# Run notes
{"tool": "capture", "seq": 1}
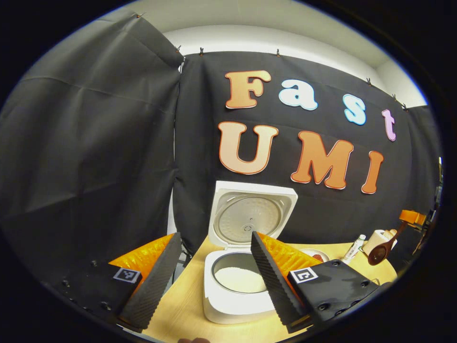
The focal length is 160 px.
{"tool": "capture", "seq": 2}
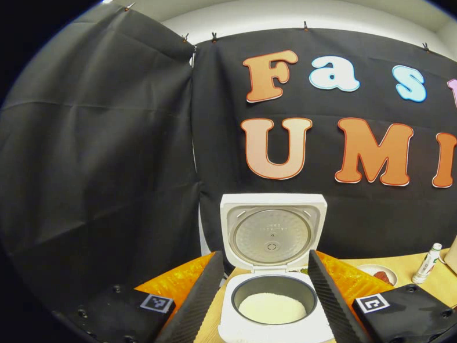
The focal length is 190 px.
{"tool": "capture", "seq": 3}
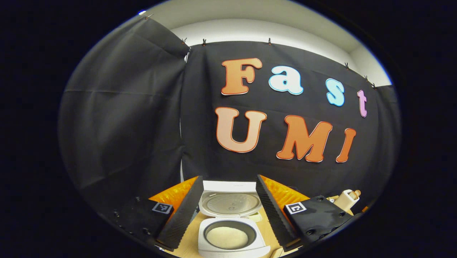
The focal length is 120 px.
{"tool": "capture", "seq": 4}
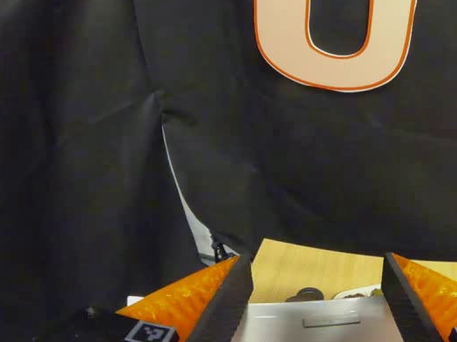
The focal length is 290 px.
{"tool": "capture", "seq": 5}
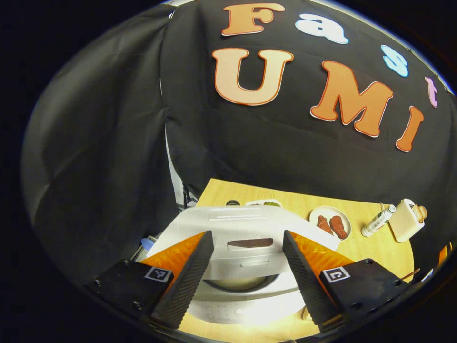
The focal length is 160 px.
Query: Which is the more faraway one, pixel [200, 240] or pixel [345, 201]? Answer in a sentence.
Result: Depth comparison of pixel [200, 240] and pixel [345, 201]: the farther is pixel [345, 201].
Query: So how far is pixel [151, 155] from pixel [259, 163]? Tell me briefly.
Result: Going straight from pixel [151, 155] to pixel [259, 163] covers 0.560 m.
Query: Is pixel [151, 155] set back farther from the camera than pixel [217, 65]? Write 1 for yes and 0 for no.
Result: 1
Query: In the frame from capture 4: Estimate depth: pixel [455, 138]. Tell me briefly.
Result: From the lens, pixel [455, 138] is about 0.374 m away.
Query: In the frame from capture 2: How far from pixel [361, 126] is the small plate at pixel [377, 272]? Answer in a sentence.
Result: From the small plate at pixel [377, 272] to pixel [361, 126] it is 0.688 m.
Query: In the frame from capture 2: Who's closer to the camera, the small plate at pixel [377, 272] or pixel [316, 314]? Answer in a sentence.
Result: Checking the small plate at pixel [377, 272] against pixel [316, 314], the one with less depth is pixel [316, 314].
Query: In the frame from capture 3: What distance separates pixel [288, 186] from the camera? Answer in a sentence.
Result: From where the picture was taken, pixel [288, 186] is about 0.647 m away.
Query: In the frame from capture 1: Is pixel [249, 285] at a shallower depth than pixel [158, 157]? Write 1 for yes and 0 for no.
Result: 1
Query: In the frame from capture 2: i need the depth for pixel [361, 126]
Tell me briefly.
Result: The depth at pixel [361, 126] is 0.601 m.
